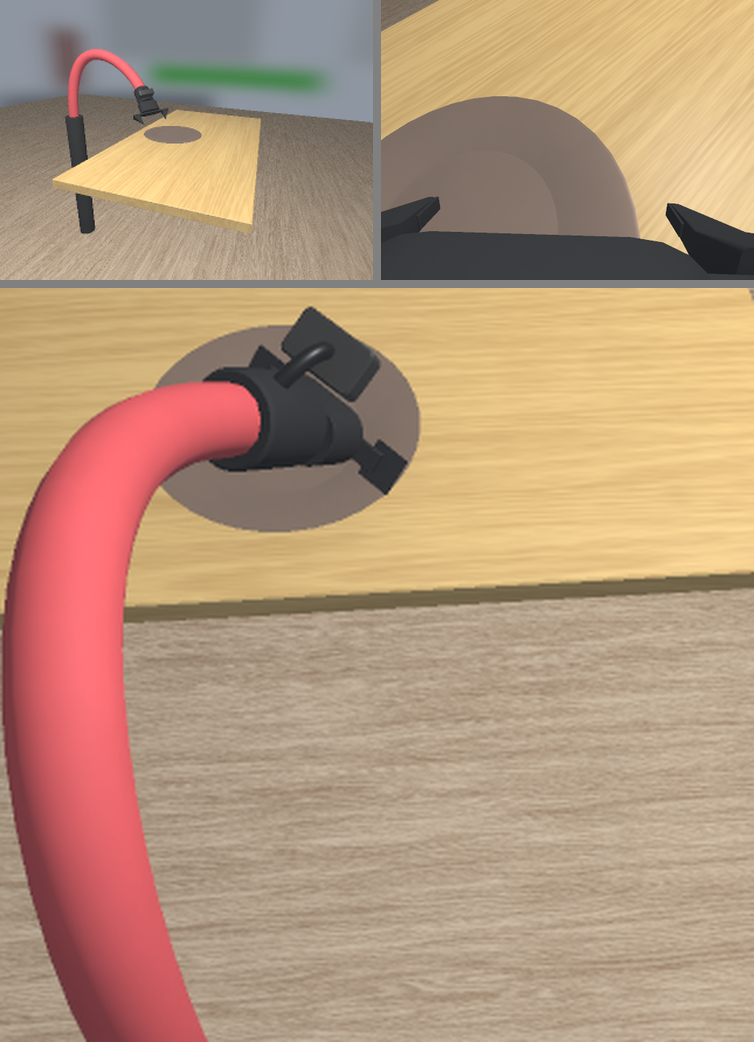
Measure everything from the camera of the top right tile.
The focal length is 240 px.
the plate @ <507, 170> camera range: 20.8 cm
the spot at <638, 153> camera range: 20.4 cm
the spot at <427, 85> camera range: 29.4 cm
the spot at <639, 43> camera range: 27.9 cm
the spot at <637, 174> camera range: 19.4 cm
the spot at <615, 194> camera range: 17.2 cm
